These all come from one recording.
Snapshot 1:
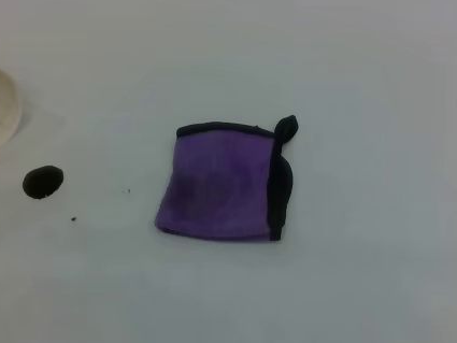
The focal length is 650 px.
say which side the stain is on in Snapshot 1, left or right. left
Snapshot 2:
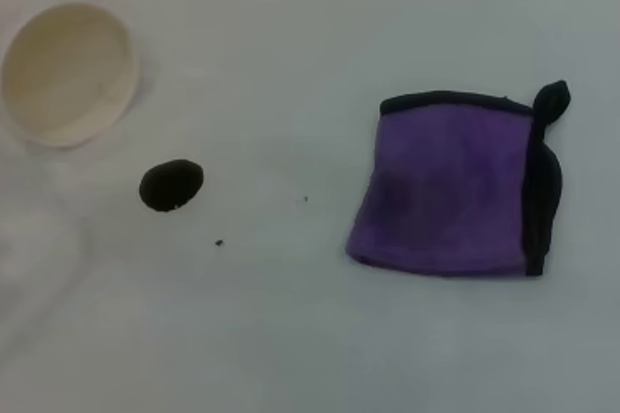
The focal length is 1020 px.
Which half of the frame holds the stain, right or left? left
